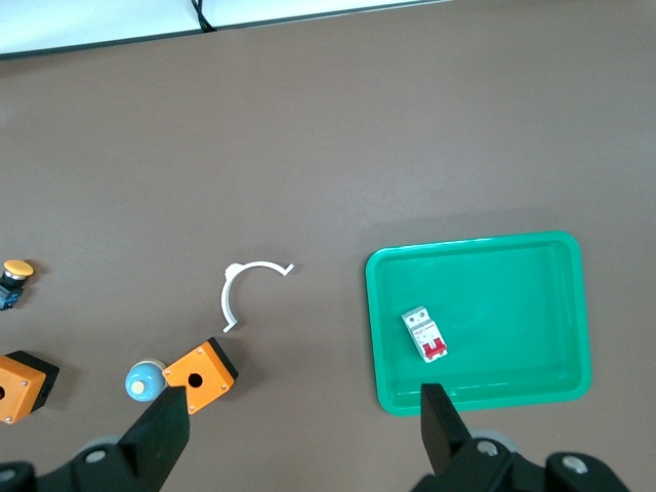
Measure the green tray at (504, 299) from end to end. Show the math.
Real size ≈ 33.2 cm
Edge pixels: (372, 334), (585, 313)
Size in pixels = √((585 - 372)² + (334 - 313)²) = 214 px
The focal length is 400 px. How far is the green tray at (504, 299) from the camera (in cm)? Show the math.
Depth = focal length · real size / size in pixels = 400 · 33.2 / 214 = 62.1 cm
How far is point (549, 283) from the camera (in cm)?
63.0
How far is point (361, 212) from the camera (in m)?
0.637
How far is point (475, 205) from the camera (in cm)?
63.3
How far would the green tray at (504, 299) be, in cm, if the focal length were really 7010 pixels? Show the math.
Depth = focal length · real size / size in pixels = 7010 · 33.2 / 214 = 1087.5 cm
